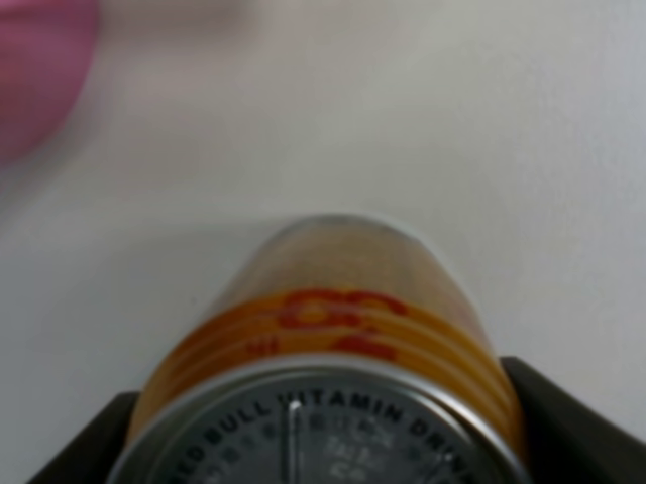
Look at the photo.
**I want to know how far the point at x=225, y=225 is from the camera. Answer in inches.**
Approximately 6.9 inches.

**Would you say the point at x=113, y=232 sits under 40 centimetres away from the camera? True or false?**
True.

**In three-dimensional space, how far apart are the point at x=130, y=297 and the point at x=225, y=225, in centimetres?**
Approximately 3.7 centimetres.

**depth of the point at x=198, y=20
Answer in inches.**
Approximately 6.5 inches.

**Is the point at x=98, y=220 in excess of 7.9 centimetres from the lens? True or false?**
True.

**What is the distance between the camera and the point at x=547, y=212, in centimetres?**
Approximately 16.3 centimetres.

